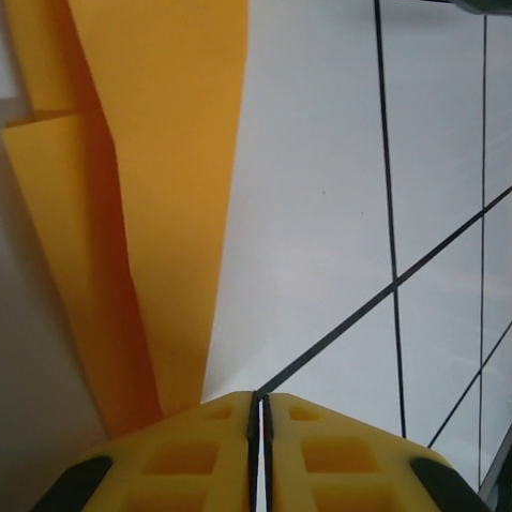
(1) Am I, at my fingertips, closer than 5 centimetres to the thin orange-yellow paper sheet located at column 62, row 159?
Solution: Nope.
